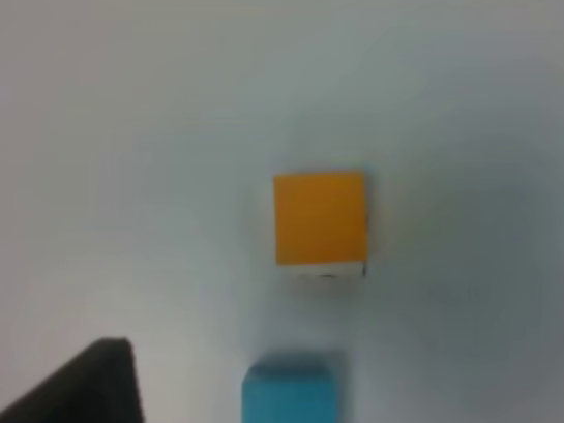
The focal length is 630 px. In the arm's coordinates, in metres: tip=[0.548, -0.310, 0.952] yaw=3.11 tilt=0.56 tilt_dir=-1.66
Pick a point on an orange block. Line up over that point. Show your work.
Orange block: at (319, 218)
Going straight down, the gripper lands at: (310, 325)
Gap right in the image ≈ 0.003 m
Gap up in the image ≈ 0.046 m
Image right, in the arm's axes = (cos(yaw), sin(yaw)) = (cos(3.11), sin(3.11)) = (-1.000, 0.032)
Image up, in the arm's axes = (-sin(yaw), cos(yaw)) = (-0.032, -1.000)
Move = gap right × image right + gap up × image up = 0.003 × (-1.000, 0.032) + 0.046 × (-0.032, -1.000) = (-0.004, -0.046) m
Target = tip + move = (0.548, -0.310) + (-0.004, -0.046) = (0.544, -0.356) m
Length of the move = √((-0.004)² + (-0.046)²) = 0.046 m
Lined up before the move (within 0.02 m)? 0.046 ≥ 0.02, so no
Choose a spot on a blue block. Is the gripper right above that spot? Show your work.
Blue block: at (290, 409)
Going straight down, the gripper lands at: (310, 325)
Gap right in the image ≈ -0.010 m
Gap up in the image ≈ -0.034 m
Image right, in the arm's axes = (cos(yaw), sin(yaw)) = (cos(3.11), sin(3.11)) = (-1.000, 0.032)
Image up, in the arm's axes = (-sin(yaw), cos(yaw)) = (-0.032, -1.000)
Move = gap right × image right + gap up × image up = -0.010 × (-1.000, 0.032) + (-0.034) × (-0.032, -1.000) = (0.011, 0.034) m
Target = tip + move = (0.548, -0.310) + (0.011, 0.034) = (0.559, -0.276) m
Length of the move = √(0.011² + 0.034²) = 0.036 m
Lined up (within 0.02 m)? 0.036 ≥ 0.02, so no
